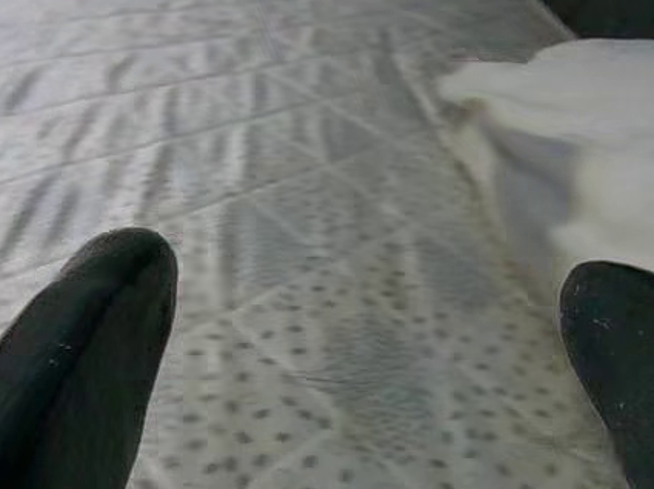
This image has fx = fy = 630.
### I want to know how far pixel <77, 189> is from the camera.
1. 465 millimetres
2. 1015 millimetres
1

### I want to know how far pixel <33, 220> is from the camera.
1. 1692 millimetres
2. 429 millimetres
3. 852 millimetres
2

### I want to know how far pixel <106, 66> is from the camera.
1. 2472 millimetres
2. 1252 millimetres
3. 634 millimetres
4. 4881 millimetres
3

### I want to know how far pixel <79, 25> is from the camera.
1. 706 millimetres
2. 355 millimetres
1

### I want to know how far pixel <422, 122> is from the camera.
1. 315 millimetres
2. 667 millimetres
2

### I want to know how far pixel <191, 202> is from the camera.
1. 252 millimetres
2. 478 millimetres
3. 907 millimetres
2

